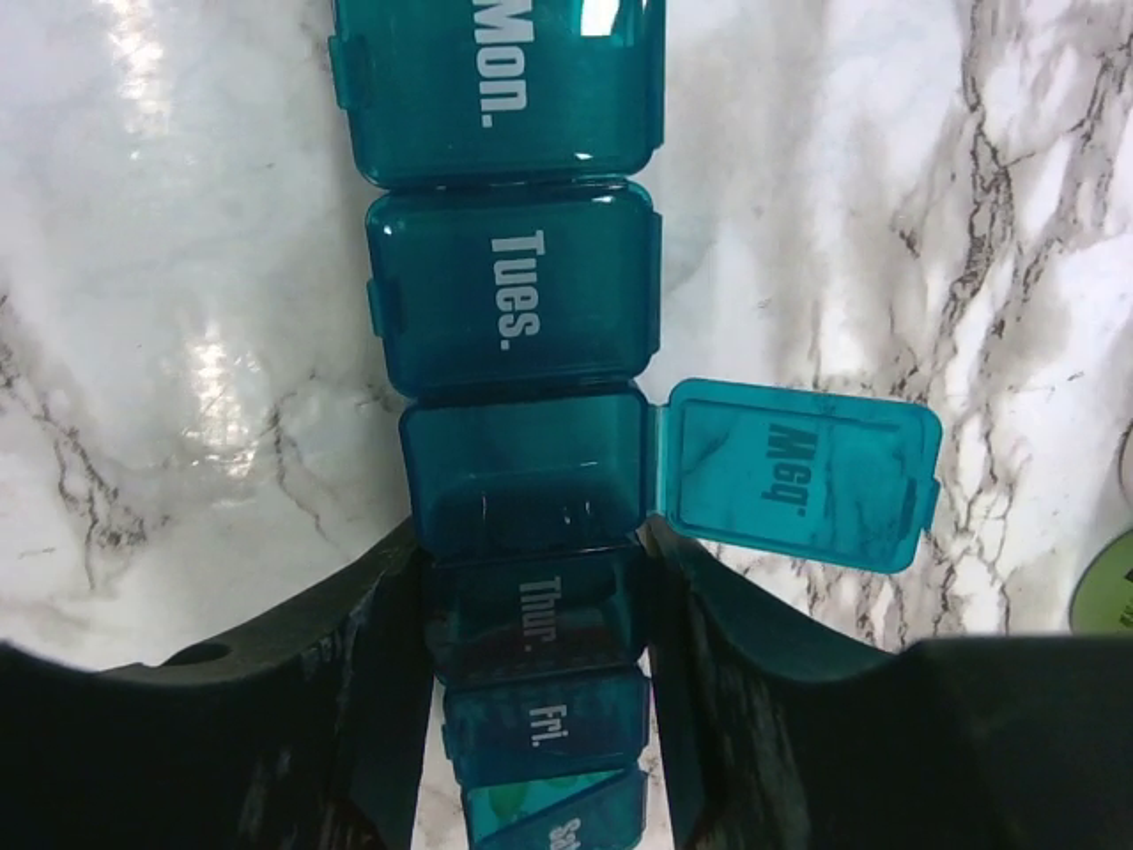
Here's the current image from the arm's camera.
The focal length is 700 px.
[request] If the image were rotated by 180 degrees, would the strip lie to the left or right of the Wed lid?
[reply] Right
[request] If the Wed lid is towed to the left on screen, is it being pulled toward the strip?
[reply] Yes
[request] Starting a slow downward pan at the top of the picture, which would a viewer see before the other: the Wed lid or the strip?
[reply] The strip
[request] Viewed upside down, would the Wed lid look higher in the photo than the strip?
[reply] Yes
